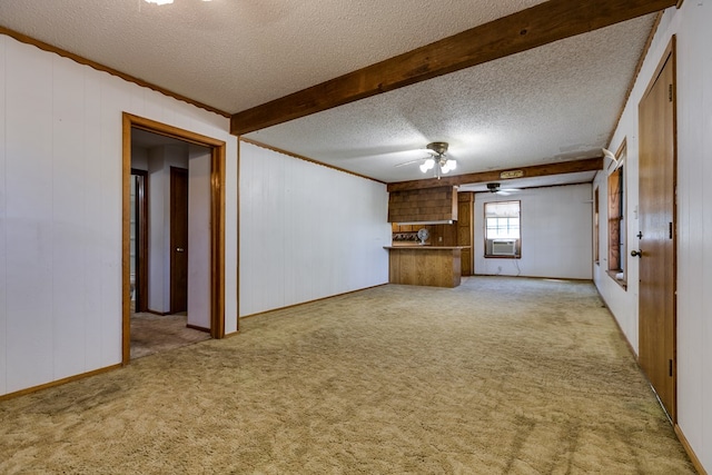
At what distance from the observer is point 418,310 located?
507 cm

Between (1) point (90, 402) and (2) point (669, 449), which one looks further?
(1) point (90, 402)

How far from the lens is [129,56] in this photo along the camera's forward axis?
2664 mm

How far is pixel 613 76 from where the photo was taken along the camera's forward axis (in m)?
2.97

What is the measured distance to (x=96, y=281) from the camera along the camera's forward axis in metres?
2.76

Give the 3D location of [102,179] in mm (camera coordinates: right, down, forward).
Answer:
(-2090, -478, 2812)

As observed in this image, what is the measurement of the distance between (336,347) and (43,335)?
7.52ft

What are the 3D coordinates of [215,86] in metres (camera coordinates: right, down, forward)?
(-1.32, -1.42, 3.19)

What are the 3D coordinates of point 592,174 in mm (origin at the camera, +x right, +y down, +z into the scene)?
(4981, -1336, 7176)

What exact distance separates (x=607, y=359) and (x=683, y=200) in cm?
187

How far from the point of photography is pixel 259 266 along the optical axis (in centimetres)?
489

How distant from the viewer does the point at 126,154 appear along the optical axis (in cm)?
296

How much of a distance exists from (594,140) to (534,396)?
164 inches

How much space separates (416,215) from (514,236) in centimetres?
330

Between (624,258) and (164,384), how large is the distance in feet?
14.5

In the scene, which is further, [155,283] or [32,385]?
[155,283]

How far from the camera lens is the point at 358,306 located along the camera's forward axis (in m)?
5.48

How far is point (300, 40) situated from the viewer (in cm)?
246

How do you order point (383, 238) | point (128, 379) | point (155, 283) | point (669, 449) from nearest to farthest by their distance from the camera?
point (669, 449), point (128, 379), point (155, 283), point (383, 238)

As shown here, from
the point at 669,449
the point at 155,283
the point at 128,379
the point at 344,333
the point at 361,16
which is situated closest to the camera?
the point at 669,449

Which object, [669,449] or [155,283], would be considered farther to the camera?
[155,283]

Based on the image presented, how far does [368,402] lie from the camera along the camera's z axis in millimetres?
2246

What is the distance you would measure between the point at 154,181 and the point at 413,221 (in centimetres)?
534
